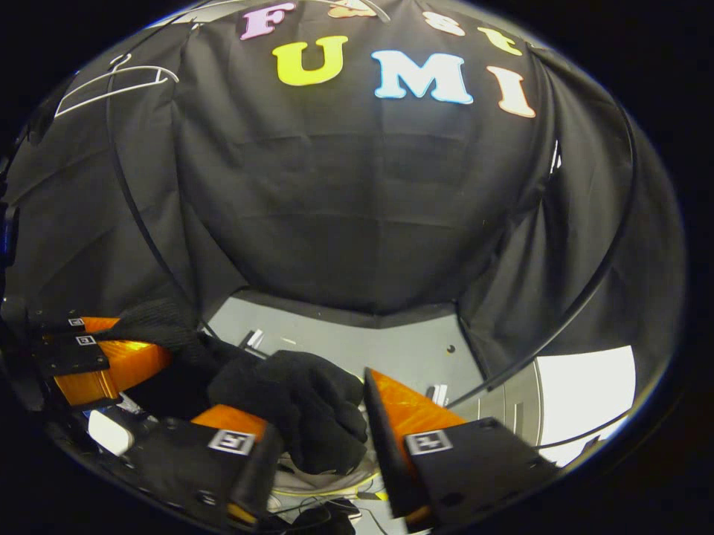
Query: Point x=220, y=423 and point x=407, y=158: which one is nearer to the camera?
Result: point x=220, y=423
Query: From where the camera is, is point x=483, y=372 the more distant one compared to point x=159, y=210? Reply YES or NO.
Result: YES.
Query: I want to know how far point x=397, y=313 is from the camera. Give it in cm. Digits only.
Result: 114.9
Query: What distance is point x=317, y=331 from the camera at, in cm? Digits only.
Result: 105.4
Query: What distance is point x=181, y=198 from the camera at, in cm? Digits only.
Result: 77.1
